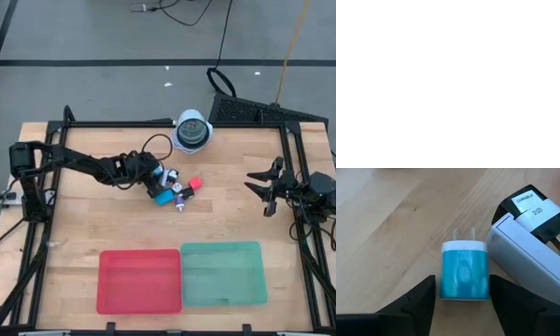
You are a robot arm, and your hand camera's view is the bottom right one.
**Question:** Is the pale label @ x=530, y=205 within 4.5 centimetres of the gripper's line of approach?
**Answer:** no

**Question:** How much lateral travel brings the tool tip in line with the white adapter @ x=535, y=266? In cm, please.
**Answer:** right: 3.9 centimetres

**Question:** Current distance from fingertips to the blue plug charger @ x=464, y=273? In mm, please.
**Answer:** 25 millimetres

